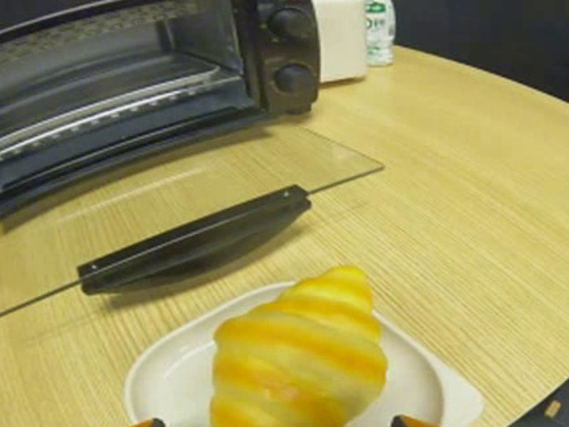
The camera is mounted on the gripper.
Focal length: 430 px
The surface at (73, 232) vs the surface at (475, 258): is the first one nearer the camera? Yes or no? No.
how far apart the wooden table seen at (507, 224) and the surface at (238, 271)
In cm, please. 22.4 centimeters.
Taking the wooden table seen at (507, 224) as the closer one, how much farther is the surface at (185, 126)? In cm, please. 8.3 centimeters.
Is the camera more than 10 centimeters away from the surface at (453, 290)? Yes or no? Yes.
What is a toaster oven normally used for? Toasting, baking or reheating food
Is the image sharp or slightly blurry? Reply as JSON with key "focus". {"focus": "slightly blurry"}
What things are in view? Toaster oven, croissant-like item, white plate, bottle, table
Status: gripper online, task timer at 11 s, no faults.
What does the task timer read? 11 s
